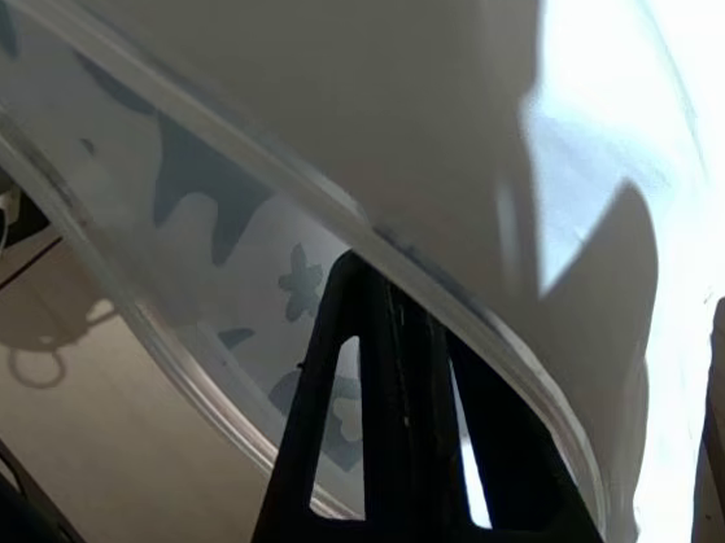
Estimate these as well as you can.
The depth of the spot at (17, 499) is 15.8 in.
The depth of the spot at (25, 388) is 46.3 in.
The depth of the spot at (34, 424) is 47.7 in.
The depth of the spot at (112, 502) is 52.2 in.
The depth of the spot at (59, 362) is 45.8 in.
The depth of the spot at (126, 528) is 53.5 in.
